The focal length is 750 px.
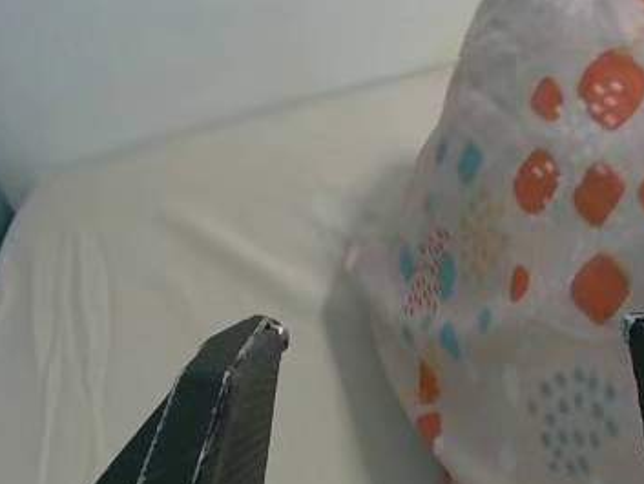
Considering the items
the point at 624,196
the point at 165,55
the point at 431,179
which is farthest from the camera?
the point at 165,55

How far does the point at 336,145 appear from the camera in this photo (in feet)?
2.901

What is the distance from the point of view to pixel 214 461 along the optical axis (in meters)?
0.080

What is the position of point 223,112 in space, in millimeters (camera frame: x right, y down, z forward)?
(-122, -161, 944)

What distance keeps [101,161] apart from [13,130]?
0.102 meters

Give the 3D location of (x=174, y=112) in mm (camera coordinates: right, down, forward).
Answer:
(-180, -158, 935)

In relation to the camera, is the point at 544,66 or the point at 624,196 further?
the point at 544,66

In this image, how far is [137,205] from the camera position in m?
0.889

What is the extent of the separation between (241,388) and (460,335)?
366 millimetres

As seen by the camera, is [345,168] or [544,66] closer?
[544,66]

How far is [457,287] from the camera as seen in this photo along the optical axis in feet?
1.497

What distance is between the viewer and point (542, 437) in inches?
14.15

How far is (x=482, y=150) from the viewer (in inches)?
17.01

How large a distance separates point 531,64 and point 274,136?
1.837 ft

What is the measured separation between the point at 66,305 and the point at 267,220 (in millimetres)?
223

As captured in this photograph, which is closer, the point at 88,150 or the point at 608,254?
the point at 608,254

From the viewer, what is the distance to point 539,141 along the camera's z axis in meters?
0.379

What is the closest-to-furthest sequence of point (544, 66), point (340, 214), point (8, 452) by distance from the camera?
point (544, 66) < point (8, 452) < point (340, 214)

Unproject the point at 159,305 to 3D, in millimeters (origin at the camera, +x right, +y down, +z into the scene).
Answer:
(-162, 64, 761)

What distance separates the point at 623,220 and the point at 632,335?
0.224 metres

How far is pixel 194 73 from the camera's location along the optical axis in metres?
0.908

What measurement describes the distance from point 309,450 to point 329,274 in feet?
0.666

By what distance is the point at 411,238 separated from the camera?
1.739 ft
